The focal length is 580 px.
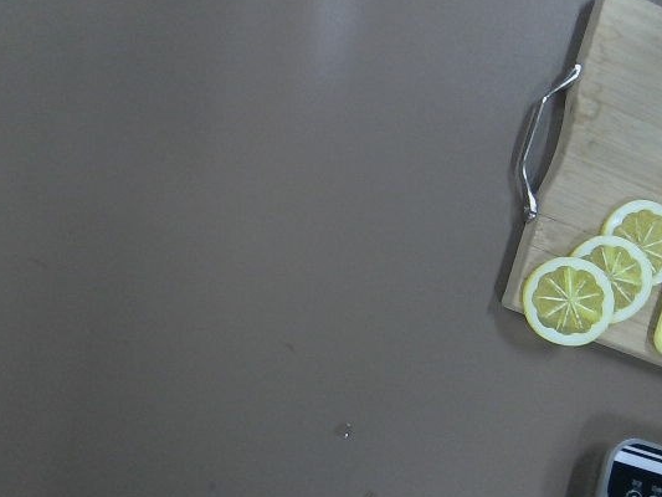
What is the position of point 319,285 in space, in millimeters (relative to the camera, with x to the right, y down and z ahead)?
(-7, 24, 380)

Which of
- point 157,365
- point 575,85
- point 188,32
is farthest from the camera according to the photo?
point 575,85

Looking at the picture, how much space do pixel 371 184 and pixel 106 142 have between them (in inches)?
6.90

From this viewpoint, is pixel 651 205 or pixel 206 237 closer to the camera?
pixel 206 237

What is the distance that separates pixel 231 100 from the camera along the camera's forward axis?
15.06 inches

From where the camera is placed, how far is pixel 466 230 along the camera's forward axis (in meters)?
0.40

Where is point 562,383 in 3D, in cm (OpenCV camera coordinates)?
(15.8, 9.2, 40.0)

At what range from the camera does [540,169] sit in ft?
1.34

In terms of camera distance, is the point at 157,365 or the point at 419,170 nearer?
the point at 157,365

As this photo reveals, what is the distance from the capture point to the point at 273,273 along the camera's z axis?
1.235ft

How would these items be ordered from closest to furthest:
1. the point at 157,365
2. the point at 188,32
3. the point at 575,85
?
the point at 157,365 < the point at 188,32 < the point at 575,85

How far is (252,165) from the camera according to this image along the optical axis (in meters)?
0.38

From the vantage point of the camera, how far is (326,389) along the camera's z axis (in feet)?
1.23

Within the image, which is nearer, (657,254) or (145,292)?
(145,292)

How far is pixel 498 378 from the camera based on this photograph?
1.291 feet

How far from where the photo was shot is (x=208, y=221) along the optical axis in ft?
1.22

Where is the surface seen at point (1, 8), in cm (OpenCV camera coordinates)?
(-21.1, -15.4, 36.5)

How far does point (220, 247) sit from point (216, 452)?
5.14 inches

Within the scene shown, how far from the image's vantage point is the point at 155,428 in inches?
14.00

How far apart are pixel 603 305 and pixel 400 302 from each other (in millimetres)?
131

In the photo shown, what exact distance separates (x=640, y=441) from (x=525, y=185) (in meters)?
0.18

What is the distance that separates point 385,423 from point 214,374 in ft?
0.38

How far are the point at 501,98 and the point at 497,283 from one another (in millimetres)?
130
